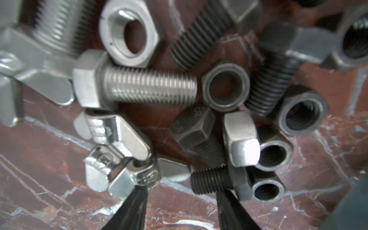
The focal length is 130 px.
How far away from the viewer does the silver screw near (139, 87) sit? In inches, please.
2.2in
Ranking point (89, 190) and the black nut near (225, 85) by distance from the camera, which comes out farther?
point (89, 190)
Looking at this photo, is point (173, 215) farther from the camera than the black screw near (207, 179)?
yes
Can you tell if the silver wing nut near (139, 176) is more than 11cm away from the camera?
no
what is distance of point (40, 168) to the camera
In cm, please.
10.7cm
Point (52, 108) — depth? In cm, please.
8.4cm
